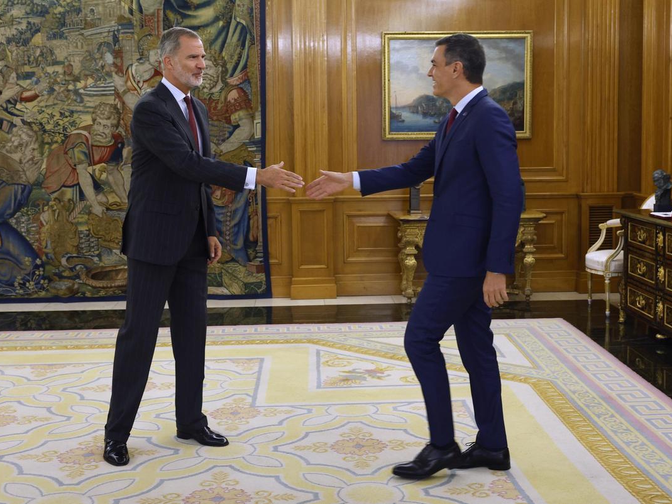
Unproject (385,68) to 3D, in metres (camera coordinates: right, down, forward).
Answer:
(0.45, -1.67, 7.59)

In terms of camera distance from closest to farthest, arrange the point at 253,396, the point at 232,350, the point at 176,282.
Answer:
the point at 176,282 → the point at 253,396 → the point at 232,350

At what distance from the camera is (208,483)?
11.1ft

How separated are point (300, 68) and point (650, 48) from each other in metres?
3.04

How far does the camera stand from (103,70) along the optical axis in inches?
296

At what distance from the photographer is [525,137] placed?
304 inches

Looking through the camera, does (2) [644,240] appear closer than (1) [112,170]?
Yes

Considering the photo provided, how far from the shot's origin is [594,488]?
329 cm

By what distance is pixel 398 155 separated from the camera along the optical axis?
7734 millimetres

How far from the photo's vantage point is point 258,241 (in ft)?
25.5

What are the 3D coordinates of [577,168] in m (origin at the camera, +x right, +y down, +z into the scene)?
(2.26, -0.78, 7.80)

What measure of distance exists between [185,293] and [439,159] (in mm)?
1312

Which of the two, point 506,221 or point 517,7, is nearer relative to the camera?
point 506,221

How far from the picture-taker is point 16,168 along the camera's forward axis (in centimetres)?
764

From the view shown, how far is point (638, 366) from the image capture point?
515 cm

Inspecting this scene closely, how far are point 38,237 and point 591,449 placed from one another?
5.68 metres

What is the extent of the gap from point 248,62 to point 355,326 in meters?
2.74

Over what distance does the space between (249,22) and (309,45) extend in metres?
0.59

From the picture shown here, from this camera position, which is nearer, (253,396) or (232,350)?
(253,396)

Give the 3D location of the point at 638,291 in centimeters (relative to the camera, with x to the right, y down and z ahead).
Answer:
(218, 29, 601)

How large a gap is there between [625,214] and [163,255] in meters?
3.94

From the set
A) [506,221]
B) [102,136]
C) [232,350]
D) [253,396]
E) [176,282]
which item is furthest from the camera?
[102,136]

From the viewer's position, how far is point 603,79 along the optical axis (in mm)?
7563
